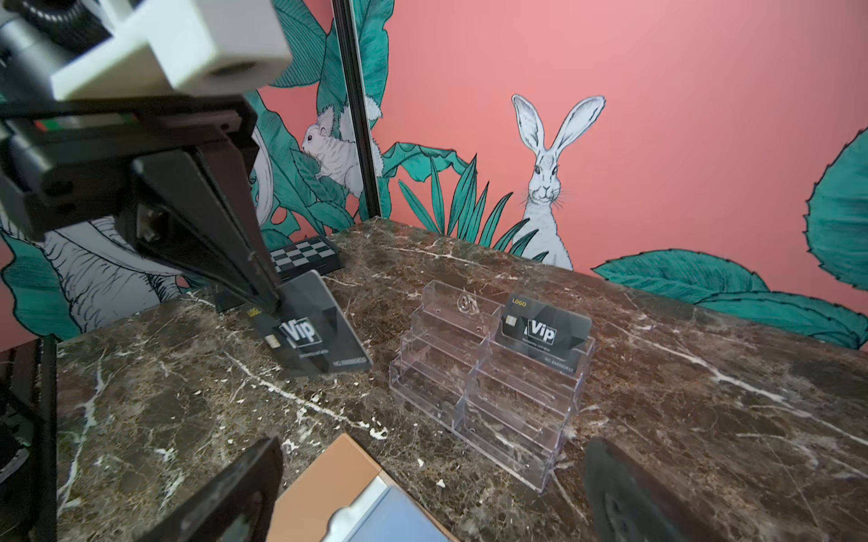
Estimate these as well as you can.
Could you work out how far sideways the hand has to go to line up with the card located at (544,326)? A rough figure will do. 12 centimetres to the right.
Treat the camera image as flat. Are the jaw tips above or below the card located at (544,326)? Below.
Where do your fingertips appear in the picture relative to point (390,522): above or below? Above.
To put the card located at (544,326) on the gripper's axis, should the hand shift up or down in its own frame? Down.
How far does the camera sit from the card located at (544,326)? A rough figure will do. 31 centimetres.
